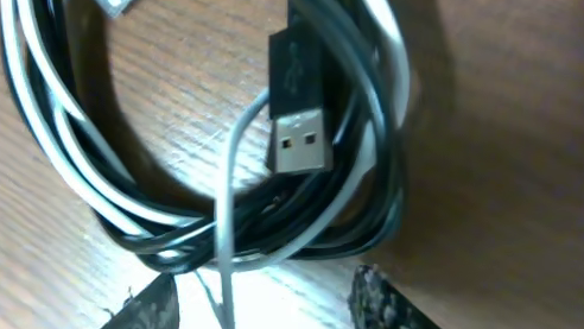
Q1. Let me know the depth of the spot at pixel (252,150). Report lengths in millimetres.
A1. The depth is 110 mm.

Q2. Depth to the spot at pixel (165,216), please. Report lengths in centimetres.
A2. I'd say 10.8 cm.

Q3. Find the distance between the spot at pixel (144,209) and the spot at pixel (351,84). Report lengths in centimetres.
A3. Just about 6.8 cm.

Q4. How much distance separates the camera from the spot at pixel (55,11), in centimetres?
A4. 10.4 cm or so.

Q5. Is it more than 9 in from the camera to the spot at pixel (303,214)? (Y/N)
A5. N

